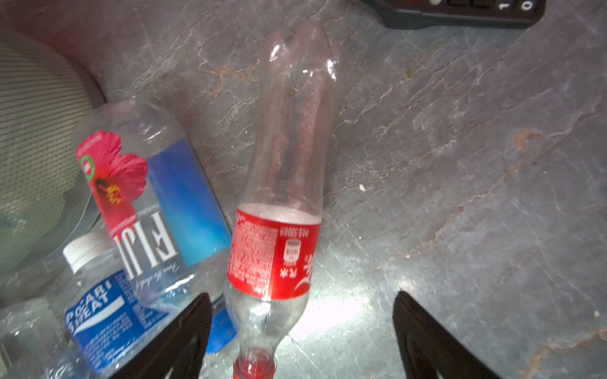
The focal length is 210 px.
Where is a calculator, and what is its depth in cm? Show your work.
Position in the image: (403, 13)
Edges: (379, 14), (542, 14)
Apparent span = 542 - 379 = 163 px
Actual span: about 12.0 cm
Distance = focal length * actual span / apparent span = 210 * 12.0 / 163 = 15.5 cm
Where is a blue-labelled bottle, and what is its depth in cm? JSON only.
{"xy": [144, 175], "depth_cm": 14.0}
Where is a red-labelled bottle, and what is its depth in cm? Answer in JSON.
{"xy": [277, 228], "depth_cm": 13.0}
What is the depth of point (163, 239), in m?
0.136
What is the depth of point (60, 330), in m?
0.218
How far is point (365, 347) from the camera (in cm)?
18.2
